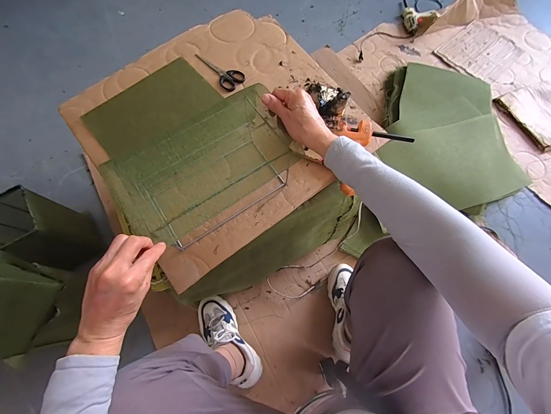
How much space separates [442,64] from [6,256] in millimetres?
1597

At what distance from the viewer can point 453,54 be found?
1.133m

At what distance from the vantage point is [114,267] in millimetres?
293

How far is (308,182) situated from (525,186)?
35.08 inches

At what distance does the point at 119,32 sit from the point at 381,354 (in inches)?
62.05

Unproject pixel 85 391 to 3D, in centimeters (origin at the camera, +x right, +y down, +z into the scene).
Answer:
(-19.6, 19.0, 26.6)

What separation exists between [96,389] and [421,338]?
38.8 centimetres

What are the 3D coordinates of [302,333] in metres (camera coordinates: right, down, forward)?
(0.078, 0.366, 0.749)

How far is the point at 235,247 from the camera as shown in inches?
19.78

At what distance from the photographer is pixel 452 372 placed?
35.9 centimetres

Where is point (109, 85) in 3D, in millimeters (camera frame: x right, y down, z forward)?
(-407, -297, 634)

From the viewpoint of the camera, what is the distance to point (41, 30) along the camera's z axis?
3.852ft

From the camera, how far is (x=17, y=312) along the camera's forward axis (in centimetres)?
47.3

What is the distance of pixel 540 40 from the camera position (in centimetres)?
117.6

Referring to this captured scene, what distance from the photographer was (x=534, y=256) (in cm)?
84.0

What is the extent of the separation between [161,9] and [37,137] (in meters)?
0.816

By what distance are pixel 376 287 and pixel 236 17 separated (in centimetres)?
76.5

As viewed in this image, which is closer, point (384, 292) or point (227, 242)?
point (384, 292)

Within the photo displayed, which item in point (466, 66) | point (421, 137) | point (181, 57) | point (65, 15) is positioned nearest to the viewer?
point (181, 57)

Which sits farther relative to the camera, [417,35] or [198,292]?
[417,35]

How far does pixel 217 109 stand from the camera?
417 millimetres

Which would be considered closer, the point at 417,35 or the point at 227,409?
the point at 227,409

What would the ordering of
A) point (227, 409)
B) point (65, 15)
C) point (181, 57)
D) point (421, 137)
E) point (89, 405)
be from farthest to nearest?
point (65, 15) → point (421, 137) → point (181, 57) → point (227, 409) → point (89, 405)
